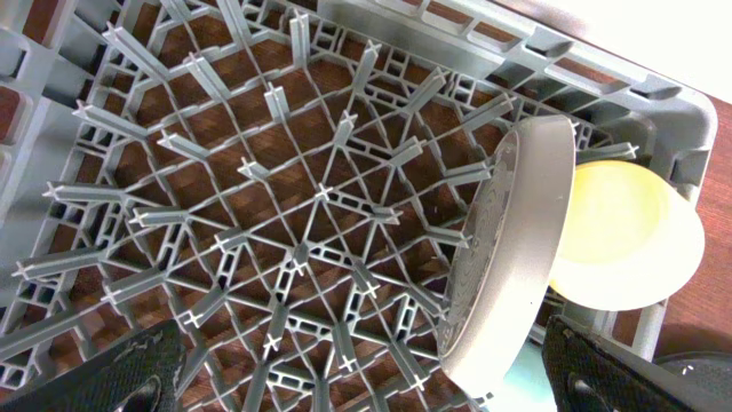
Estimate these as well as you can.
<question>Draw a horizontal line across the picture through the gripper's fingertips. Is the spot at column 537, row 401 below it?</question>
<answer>yes</answer>
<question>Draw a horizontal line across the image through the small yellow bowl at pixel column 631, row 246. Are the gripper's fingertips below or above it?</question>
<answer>below</answer>
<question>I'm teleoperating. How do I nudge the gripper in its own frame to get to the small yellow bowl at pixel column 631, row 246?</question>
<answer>0.180 m right, 0.062 m down, 0.142 m forward</answer>
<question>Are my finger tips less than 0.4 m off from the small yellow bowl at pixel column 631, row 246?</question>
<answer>yes</answer>
